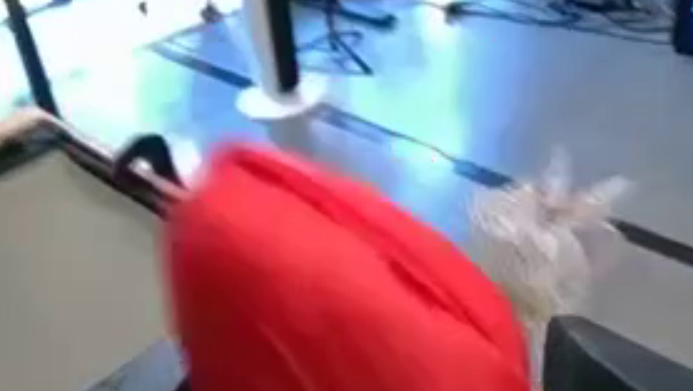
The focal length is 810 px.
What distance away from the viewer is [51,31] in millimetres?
3818

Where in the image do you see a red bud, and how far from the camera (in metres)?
[350, 384], 0.087 metres

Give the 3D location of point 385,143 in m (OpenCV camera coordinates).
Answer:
(0.128, -0.174, 2.717)

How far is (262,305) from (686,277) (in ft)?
6.944

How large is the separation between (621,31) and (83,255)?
2.992m

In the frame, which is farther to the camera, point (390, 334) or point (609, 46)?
point (609, 46)

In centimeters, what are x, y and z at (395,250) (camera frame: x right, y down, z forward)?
(0.6, 0.6, 9.5)

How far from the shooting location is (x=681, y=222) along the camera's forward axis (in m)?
2.202

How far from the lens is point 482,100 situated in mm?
2911

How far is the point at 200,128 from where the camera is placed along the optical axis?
9.574ft

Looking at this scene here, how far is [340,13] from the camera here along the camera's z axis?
371.4cm

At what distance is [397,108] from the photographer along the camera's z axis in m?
2.918

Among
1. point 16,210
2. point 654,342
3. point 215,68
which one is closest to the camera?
point 16,210

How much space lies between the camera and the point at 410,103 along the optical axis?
2.945 metres

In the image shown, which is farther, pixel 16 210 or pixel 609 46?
pixel 609 46

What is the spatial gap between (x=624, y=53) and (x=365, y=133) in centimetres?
110.1

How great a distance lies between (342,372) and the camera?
0.086 metres

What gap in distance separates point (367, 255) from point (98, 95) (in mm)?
3339
